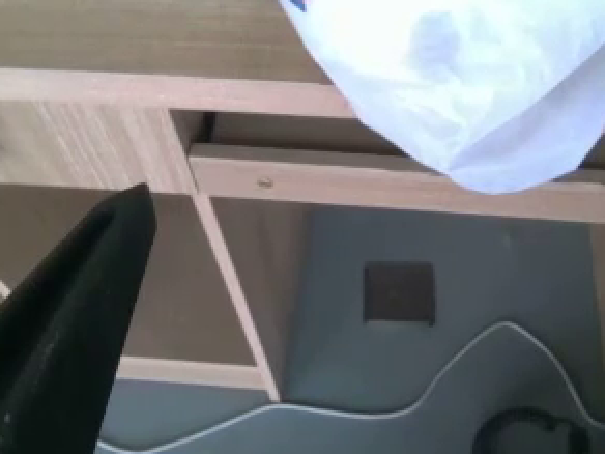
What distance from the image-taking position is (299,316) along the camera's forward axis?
3.625ft

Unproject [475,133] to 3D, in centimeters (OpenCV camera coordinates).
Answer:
(8.7, -4.7, 34.1)

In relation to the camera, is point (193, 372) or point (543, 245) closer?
point (193, 372)

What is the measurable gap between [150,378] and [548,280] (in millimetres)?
657

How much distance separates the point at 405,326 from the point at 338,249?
0.177 meters

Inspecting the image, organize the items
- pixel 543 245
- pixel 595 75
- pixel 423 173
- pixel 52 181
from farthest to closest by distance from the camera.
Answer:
pixel 543 245 > pixel 52 181 > pixel 423 173 > pixel 595 75

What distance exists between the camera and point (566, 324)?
3.475 feet

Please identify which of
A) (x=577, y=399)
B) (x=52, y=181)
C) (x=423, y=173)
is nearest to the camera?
(x=423, y=173)

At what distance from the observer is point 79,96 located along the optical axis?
452 mm

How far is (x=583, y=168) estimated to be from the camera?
49.2cm

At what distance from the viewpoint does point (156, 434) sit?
1.029 meters

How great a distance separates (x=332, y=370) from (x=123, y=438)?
32.8 cm

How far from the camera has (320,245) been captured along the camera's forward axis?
1.168 m

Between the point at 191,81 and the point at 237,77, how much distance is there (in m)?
0.029

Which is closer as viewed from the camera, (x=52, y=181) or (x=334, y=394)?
(x=52, y=181)

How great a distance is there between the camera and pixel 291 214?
97.9cm

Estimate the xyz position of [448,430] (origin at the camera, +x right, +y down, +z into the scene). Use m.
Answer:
(0.214, 0.302, 0.990)

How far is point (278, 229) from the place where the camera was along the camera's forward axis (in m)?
0.900

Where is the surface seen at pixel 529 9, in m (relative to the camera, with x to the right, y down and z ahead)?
(0.112, -0.107, 0.330)

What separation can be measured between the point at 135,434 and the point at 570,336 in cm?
68.5

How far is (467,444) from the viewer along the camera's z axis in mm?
976

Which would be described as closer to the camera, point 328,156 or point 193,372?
point 328,156

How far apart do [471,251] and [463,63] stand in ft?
2.779
